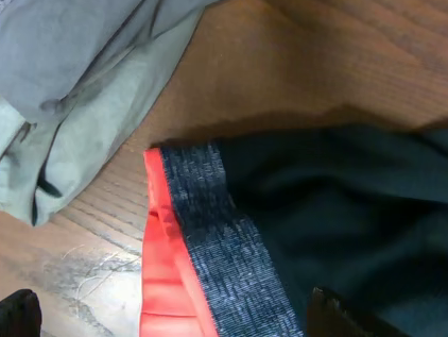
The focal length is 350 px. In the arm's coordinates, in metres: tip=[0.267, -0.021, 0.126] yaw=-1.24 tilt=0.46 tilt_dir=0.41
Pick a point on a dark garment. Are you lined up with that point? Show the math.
Dark garment: at (358, 209)
Going straight down, the gripper lands at: (177, 248)
Gap right in the picture ≈ 0.111 m
Gap up in the picture ≈ 0.019 m
Picture right, in the arm's axes = (cos(yaw), sin(yaw)) = (cos(-1.24), sin(-1.24)) = (0.325, -0.946)
Picture up, in the arm's axes = (-sin(yaw), cos(yaw)) = (0.946, 0.325)
Move = gap right × picture right + gap up × picture up = 0.111 × (0.325, -0.946) + 0.019 × (0.946, 0.325) = (0.054, -0.099) m
Goal = tip + move = (0.267, -0.021) + (0.054, -0.099) = (0.321, -0.120) m
Distance to move = √(0.054² + (-0.099)²) = 0.113 m
Lined up (within 0.02 m)? 0.113 ≥ 0.02, so no
